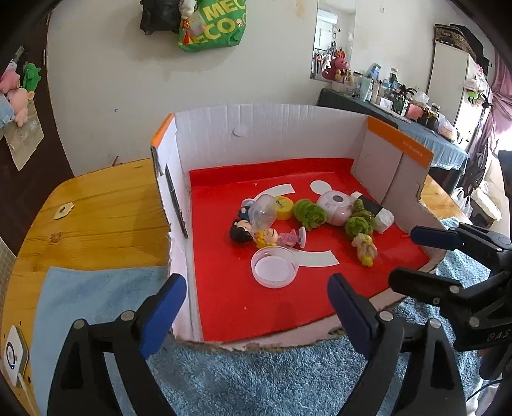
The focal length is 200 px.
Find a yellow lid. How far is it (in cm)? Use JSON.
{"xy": [283, 207], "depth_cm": 21.7}
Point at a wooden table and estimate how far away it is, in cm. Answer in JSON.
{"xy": [96, 218], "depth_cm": 22.2}
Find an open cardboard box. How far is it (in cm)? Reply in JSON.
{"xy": [275, 134], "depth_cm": 23.8}
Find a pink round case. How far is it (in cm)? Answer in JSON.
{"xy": [336, 208], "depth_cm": 20.7}
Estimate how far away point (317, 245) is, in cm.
19.7
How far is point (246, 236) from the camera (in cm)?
18.4
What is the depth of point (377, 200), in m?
0.256
